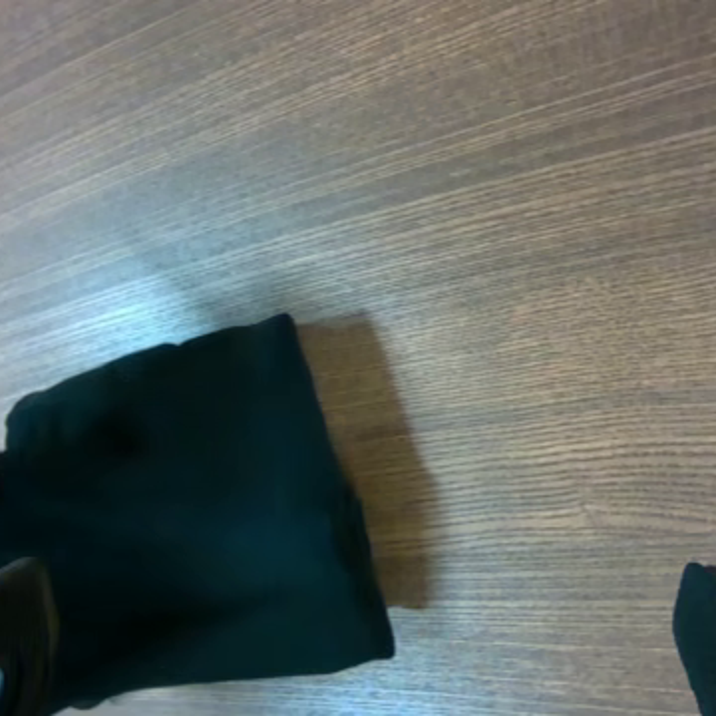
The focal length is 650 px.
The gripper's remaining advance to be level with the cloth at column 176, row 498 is 13.9 cm.
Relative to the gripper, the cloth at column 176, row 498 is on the left.
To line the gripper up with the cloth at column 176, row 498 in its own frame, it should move 8.3 cm left and 8.8 cm down.
